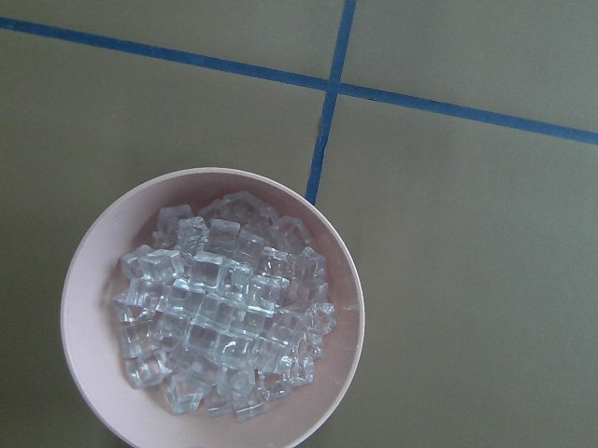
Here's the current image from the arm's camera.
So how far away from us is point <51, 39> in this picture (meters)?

0.381

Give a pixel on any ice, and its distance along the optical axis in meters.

<220, 316>, 0.323 m

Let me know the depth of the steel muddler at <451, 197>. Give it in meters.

not in this picture

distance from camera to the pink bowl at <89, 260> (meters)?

0.298

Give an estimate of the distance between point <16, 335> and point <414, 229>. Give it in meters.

0.366

